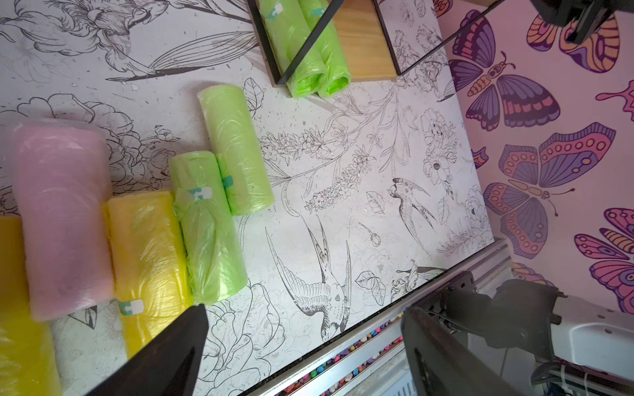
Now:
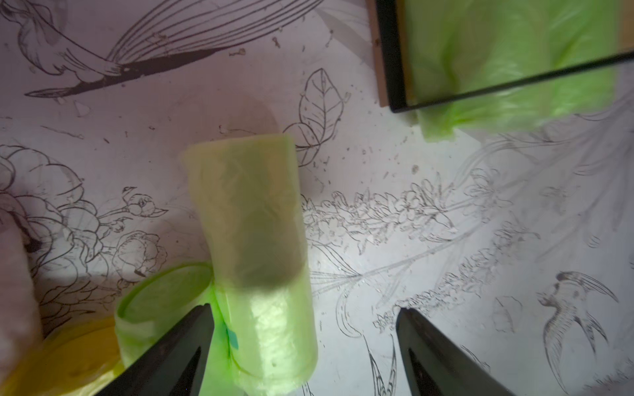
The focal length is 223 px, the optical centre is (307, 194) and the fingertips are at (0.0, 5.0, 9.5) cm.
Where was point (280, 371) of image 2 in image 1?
[256, 191]
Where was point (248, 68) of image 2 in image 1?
[216, 75]
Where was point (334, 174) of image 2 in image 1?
[265, 123]
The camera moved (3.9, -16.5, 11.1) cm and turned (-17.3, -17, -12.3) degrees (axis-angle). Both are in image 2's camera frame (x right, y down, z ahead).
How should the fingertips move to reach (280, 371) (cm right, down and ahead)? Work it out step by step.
Match in image 1: (256, 191)
Lens distortion: small
Without the rotation = (256, 191) rotated by (17.3, 17, 12.3) degrees = (331, 118)
Parallax in y = 118 − 371 = -253 px
Pixels from centre = 118 − 194 = -76 px
Depth = (focal length × move down − pixels from centre × move ahead) / parallax = (223 × (-16.5) − (-76) × 11.1) / (-253) = (-3679.5 − (-843.6)) / (-253) = -2835.9 / (-253) = 11.2 cm
Right of the camera ≈ -1.3 cm
Down from the camera ≈ 8.4 cm
Offset = (right, down, depth) − fingertips = (-1.3, 8.4, 11.2) − (0.0, 5.0, 9.5) = (-1.3, 3.4, 1.7) cm
Between the fingers? no
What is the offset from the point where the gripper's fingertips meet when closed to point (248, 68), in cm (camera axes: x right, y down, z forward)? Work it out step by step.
Match in image 1: (216, 75)
Lens distortion: small, but non-square pixels can throw off triangulation
Depth by eye ≈ 12.9 cm
Right of the camera ≈ -3.4 cm
Down from the camera ≈ -6.8 cm
Offset = (right, down, depth) − fingertips = (-3.4, -6.8, 12.9) − (0.0, 5.0, 9.5) = (-3.4, -11.8, 3.4) cm
Between the fingers? no
